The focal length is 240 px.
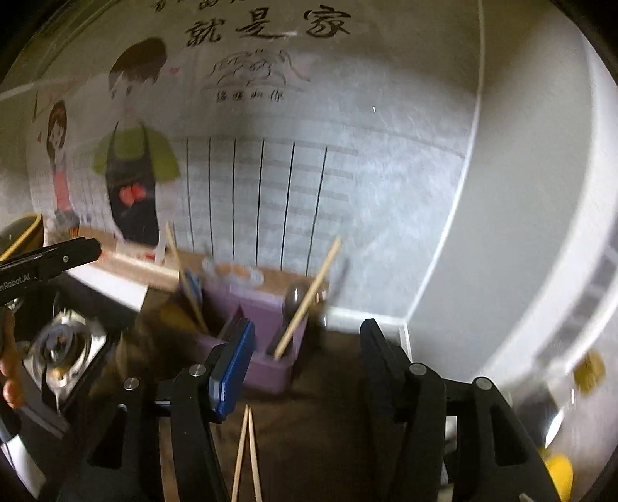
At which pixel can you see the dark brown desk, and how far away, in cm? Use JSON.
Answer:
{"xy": [328, 424], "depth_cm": 26.4}

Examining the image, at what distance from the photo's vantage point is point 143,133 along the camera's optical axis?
0.926 ft

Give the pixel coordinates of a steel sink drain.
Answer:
[58, 347]

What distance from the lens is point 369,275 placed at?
35.4cm

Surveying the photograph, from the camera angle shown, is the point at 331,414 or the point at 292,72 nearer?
the point at 292,72

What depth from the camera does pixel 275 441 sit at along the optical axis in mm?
240

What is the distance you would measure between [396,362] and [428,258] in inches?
11.15

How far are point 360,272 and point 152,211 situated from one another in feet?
1.242

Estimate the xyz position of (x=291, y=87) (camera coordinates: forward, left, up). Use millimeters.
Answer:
(233, 21, 214)

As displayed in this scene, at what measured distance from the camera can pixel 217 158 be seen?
0.969 ft

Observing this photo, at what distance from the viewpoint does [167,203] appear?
1.133 feet

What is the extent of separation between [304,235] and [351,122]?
168 millimetres

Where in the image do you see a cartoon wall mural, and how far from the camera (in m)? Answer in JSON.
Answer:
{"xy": [131, 154], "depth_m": 0.304}

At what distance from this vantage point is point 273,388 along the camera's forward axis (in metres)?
0.297

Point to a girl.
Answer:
[58, 154]

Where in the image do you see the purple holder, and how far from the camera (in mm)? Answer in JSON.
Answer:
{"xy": [267, 347], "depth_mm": 338}

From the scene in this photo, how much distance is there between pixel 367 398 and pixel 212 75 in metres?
0.505

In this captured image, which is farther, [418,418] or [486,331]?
[486,331]

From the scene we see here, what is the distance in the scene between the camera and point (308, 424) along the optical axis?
0.264 meters

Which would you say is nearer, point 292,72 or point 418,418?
point 418,418

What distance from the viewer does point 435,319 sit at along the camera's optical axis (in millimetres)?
283

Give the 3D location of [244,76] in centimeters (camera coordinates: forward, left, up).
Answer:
(22.9, 8.2, 23.9)
